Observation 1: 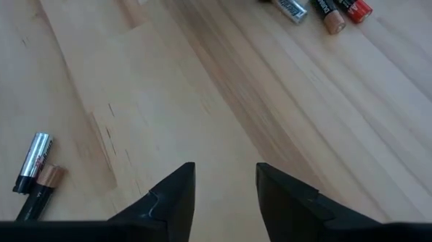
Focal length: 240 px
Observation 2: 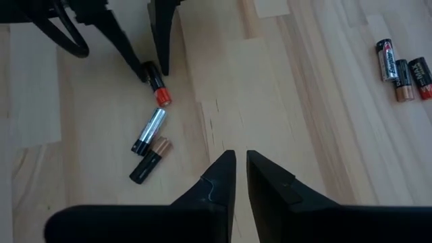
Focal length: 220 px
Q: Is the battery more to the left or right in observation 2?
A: Right
